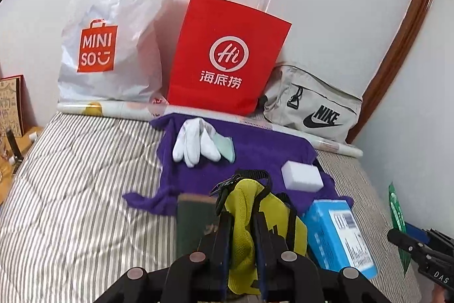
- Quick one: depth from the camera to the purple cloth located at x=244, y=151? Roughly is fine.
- Approx. 42 cm.
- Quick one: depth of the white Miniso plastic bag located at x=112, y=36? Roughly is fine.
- Approx. 25 cm.
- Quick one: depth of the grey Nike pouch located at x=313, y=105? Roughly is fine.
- Approx. 50 cm.
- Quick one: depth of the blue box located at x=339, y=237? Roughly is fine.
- Approx. 27 cm.
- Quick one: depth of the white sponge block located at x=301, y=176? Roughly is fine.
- Approx. 38 cm.
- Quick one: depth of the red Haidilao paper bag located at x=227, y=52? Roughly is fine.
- Approx. 39 cm.
